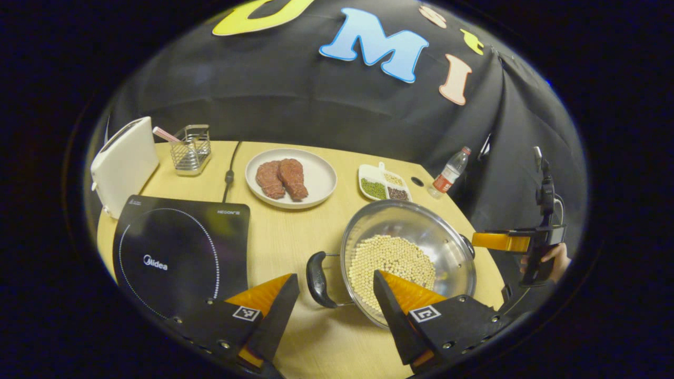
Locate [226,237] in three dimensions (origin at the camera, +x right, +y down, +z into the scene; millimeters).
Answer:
(-146, 66, 182)

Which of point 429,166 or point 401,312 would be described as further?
point 429,166

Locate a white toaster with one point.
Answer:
[124,166]

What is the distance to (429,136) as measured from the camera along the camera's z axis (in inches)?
24.97

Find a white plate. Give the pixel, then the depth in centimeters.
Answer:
(290, 178), 34.2 centimeters

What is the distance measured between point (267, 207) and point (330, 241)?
5.48 inches

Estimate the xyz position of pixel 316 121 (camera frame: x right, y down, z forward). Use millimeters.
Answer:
(-64, -264, 492)

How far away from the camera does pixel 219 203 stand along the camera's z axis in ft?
0.71

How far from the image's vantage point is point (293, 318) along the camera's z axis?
0.16m

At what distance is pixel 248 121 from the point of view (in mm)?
426

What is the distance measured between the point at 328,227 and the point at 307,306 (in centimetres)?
16.9

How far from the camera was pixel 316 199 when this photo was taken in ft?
1.14

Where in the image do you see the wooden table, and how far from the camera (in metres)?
(295,237), 0.273 metres

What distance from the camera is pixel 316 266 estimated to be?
0.17m

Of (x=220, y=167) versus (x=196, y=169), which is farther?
(x=220, y=167)

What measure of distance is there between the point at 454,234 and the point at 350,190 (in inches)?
10.75

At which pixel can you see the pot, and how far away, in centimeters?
[449,242], 27.7 centimeters

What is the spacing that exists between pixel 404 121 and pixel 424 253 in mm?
534

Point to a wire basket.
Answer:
(191, 148)

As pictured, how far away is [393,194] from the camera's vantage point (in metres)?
0.43

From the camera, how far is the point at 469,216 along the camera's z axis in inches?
28.59

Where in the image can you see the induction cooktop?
(181, 253)

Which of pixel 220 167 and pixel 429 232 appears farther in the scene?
pixel 220 167
